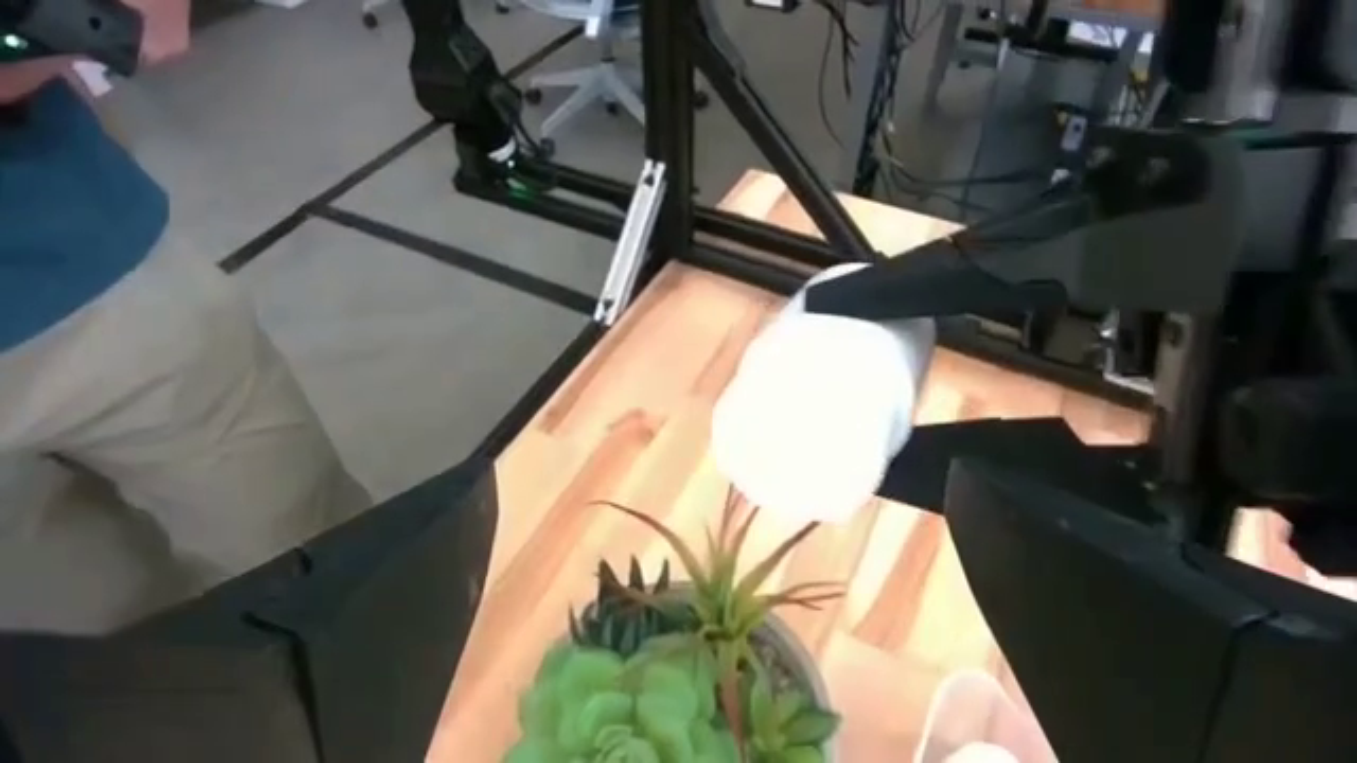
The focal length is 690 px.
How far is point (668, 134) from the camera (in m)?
0.588
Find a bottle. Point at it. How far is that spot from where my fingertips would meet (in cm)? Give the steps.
Where the fingertips would meet: at (743, 497), depth ≈ 10.9 cm
Bottle: at (813, 416), depth ≈ 13.9 cm
Ahead = object depth − fingertip depth = 13.9 − 10.9 = 3.0 cm
Right of the fingertips ≈ 1.7 cm
Down from the fingertips ≈ -1.1 cm
Total distance = √(ahead² + right² + down²) = √(3.0² + 1.7² + (-1.1)²) = 3.6 cm
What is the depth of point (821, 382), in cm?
13.7
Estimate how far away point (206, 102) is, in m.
2.723
